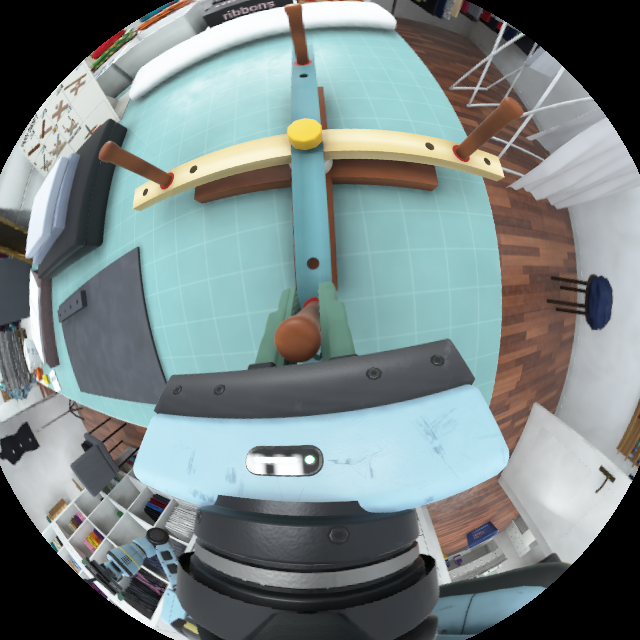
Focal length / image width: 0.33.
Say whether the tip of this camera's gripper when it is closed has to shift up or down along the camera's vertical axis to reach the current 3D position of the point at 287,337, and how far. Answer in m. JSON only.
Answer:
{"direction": "down", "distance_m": 0.023}

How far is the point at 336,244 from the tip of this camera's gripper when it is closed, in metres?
0.105

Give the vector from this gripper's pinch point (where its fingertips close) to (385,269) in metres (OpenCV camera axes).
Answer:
(0.082, -0.041, 0.078)

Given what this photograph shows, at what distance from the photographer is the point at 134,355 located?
266 mm

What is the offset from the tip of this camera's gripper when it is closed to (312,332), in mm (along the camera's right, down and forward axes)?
(5, 21, -72)

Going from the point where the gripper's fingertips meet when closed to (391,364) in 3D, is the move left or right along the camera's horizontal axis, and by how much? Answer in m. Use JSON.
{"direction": "right", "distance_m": 0.029}

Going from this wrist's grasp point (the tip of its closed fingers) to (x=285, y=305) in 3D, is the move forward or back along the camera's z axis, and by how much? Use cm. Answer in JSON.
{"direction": "back", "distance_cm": 2.5}

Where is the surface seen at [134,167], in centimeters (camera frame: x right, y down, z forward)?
(-17.5, -14.4, 10.6)

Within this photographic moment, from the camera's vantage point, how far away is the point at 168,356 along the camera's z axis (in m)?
0.266

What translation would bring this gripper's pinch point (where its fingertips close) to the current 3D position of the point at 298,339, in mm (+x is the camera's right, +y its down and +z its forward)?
(-1, 24, -71)

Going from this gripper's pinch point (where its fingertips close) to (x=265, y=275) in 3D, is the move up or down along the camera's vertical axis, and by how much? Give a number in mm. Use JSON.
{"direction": "up", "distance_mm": 35}

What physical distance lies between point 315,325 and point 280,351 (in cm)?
1.7

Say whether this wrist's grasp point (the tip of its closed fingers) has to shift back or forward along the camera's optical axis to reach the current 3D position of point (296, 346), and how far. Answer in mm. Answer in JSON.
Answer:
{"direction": "back", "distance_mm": 71}

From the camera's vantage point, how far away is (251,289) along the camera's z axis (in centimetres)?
24.1

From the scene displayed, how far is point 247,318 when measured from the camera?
24.8 cm

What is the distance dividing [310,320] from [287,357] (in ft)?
0.057

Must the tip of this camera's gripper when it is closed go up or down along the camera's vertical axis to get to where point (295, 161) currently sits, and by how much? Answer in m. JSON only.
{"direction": "up", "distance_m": 0.129}

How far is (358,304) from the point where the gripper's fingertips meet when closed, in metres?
0.100

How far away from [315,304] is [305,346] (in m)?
0.073

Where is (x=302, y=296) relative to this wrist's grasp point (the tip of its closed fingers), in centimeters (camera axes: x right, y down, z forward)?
(-0.7, -0.4, 2.7)
